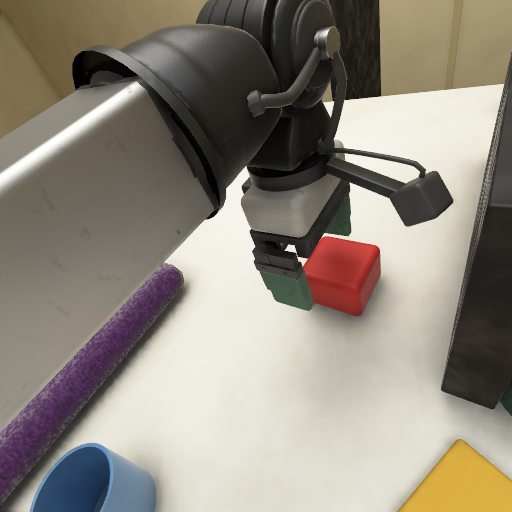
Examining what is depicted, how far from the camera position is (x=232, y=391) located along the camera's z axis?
0.34m

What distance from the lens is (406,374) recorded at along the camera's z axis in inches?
11.77

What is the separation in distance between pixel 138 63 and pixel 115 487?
285 millimetres

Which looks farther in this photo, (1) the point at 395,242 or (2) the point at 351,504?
(1) the point at 395,242

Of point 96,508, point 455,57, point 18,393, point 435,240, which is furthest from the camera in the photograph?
point 455,57

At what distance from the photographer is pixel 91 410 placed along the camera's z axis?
373mm

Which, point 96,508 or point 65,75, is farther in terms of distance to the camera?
point 65,75

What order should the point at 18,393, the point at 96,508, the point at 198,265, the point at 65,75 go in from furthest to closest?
the point at 65,75
the point at 198,265
the point at 96,508
the point at 18,393

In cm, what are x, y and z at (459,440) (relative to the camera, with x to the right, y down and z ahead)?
(16.2, 14.7, 24.5)

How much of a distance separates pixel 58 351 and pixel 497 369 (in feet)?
0.90

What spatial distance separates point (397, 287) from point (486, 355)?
0.519 ft

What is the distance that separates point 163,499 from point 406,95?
0.88 metres

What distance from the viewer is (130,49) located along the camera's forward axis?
129mm

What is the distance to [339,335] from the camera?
1.143 feet

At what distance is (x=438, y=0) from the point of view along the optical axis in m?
1.28

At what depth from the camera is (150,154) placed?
4.81 inches

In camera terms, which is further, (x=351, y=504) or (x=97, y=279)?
(x=351, y=504)

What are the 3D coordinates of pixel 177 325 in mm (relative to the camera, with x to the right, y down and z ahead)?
(-110, 97, 431)

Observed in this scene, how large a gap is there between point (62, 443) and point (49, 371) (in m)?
0.33

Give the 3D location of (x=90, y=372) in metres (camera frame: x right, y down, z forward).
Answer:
(-0.197, 0.139, 0.367)

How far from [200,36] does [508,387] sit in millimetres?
322

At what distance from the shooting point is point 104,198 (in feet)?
0.37

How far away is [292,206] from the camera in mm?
213
